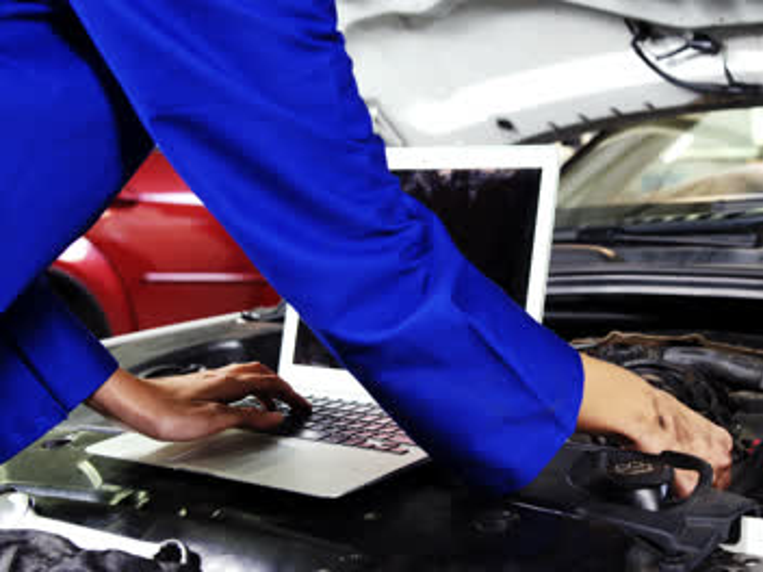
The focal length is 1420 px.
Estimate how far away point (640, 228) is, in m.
1.834
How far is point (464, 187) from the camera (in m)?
1.507
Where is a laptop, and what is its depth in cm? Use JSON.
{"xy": [343, 406], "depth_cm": 149.3}
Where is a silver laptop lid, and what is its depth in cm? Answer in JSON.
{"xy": [477, 226], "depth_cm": 148.6}
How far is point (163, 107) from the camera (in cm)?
99.5
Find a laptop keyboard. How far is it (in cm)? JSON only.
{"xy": [343, 425], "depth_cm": 140.9}
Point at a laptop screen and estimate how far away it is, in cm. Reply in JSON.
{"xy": [473, 228], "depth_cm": 148.7}
